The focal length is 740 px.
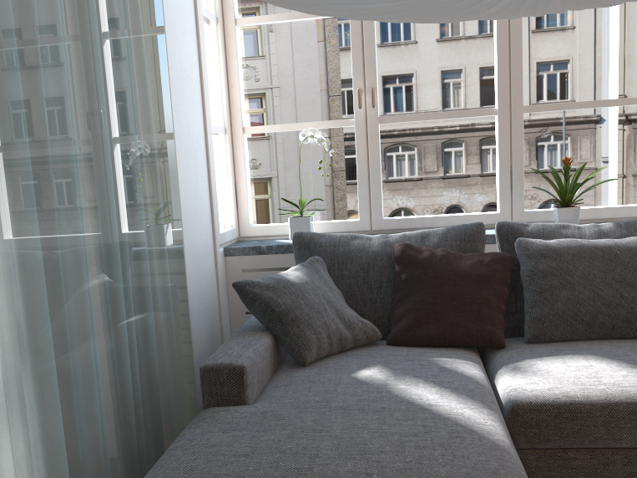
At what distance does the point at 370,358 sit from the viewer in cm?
272

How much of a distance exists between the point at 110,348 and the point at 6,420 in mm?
589

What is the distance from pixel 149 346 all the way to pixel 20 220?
2.92ft

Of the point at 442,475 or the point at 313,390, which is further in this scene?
the point at 313,390

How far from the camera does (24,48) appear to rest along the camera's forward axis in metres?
1.77

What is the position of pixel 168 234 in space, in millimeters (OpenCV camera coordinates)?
(-560, -17, 2738)

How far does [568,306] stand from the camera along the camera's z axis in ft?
9.31

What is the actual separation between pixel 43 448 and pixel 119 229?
0.77 m

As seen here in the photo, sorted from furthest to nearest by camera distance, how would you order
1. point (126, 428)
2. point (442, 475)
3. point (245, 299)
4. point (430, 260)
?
point (430, 260), point (245, 299), point (126, 428), point (442, 475)

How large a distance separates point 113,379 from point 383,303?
1263 millimetres

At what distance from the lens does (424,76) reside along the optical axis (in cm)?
5839

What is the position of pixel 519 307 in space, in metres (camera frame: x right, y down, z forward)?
(0.81, 0.28, 3.01)

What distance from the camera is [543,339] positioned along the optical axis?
2832 millimetres

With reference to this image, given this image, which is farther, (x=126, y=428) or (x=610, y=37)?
(x=610, y=37)

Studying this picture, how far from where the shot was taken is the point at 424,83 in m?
58.4

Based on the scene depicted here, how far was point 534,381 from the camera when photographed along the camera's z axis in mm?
2400

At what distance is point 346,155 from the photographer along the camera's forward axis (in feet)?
200

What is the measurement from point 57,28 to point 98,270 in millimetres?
656

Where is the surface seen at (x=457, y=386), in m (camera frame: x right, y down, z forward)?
(0.45, 0.47, 2.35)

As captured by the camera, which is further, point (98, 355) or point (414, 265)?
point (414, 265)

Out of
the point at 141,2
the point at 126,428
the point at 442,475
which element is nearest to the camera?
the point at 442,475

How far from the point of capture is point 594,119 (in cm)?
5341

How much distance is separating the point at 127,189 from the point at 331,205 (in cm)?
5837
